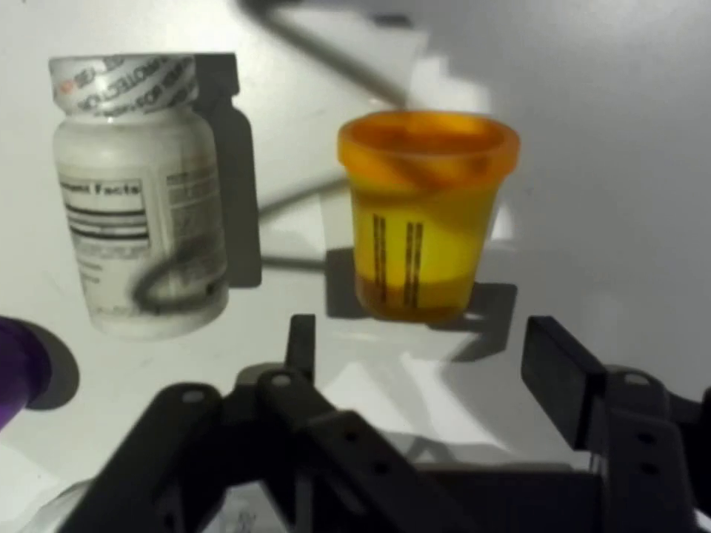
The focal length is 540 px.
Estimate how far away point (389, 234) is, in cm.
14.9
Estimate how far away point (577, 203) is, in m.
0.183
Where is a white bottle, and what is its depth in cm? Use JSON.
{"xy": [143, 223], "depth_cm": 14.9}
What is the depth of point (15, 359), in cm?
21.5
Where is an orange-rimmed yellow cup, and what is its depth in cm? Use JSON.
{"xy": [424, 229], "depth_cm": 14.5}
